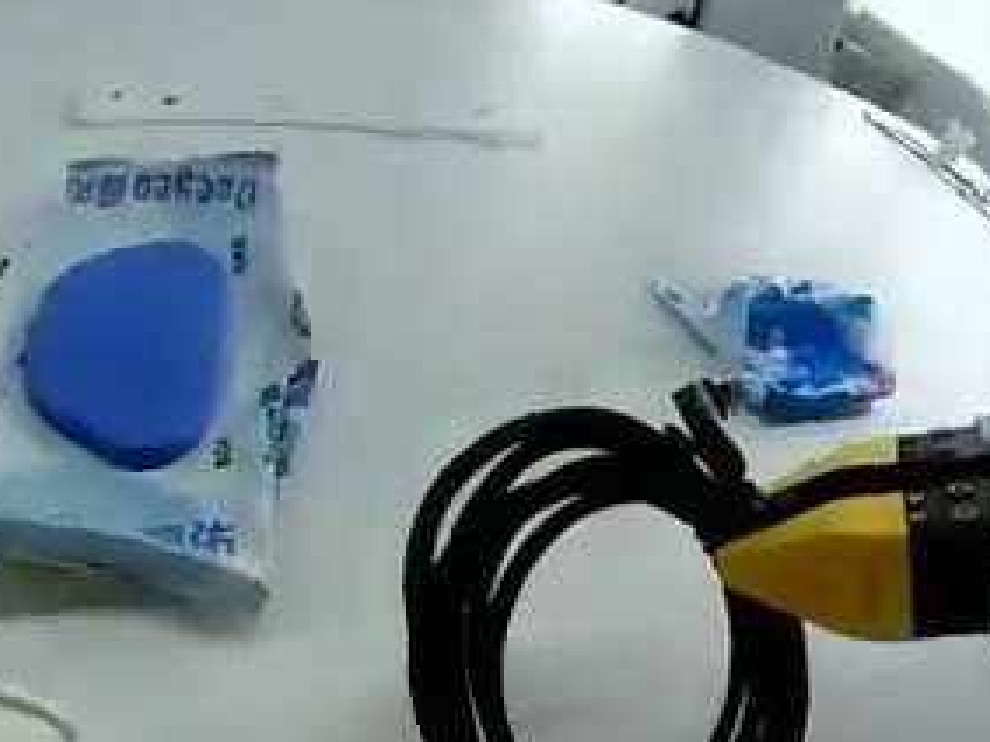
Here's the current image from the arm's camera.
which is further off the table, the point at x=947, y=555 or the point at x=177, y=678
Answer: the point at x=947, y=555
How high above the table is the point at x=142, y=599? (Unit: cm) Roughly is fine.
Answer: around 0 cm
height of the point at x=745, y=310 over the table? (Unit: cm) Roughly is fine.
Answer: around 3 cm
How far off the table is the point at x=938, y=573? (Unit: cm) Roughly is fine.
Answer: around 11 cm
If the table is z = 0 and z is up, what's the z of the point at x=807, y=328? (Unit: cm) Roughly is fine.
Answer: around 2 cm
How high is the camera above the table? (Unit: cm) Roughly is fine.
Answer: around 19 cm
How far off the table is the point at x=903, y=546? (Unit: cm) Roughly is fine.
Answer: around 11 cm
